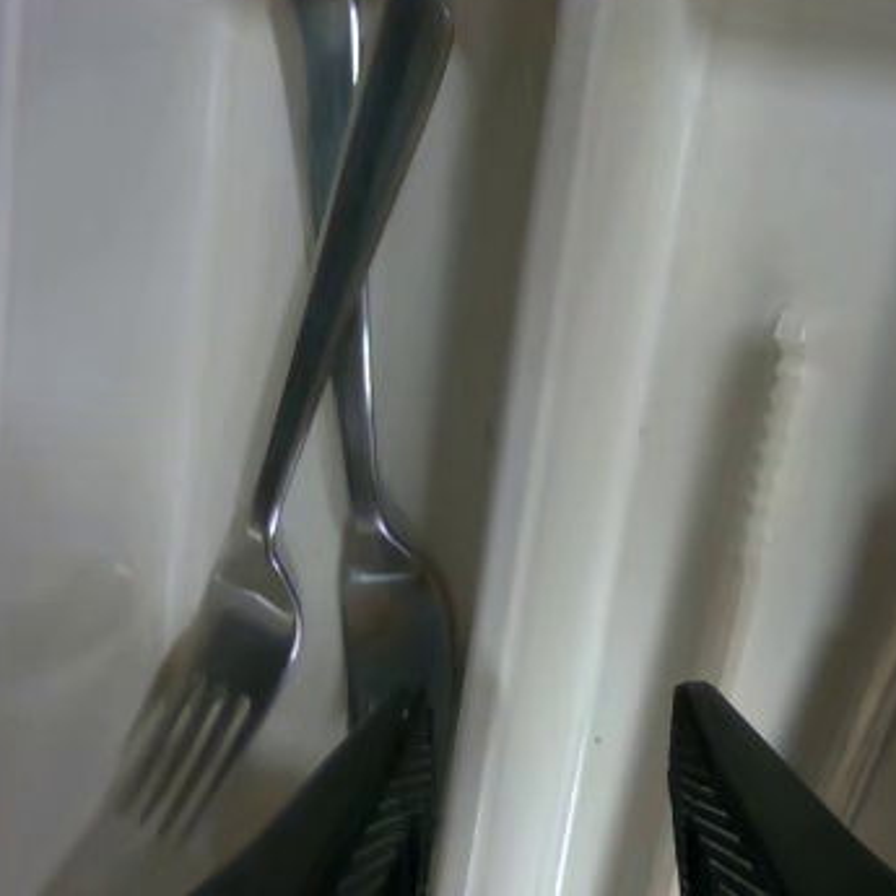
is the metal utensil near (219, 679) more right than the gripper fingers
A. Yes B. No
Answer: B.
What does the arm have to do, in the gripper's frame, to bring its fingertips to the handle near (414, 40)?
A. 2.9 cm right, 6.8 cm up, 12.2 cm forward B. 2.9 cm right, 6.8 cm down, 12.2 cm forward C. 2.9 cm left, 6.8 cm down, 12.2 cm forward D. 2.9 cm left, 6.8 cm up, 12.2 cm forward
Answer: D.
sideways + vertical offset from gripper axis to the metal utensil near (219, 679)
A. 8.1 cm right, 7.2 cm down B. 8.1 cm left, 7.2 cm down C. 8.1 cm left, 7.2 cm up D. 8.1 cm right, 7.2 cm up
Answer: B.
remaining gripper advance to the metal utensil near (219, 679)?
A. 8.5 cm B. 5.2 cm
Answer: A.
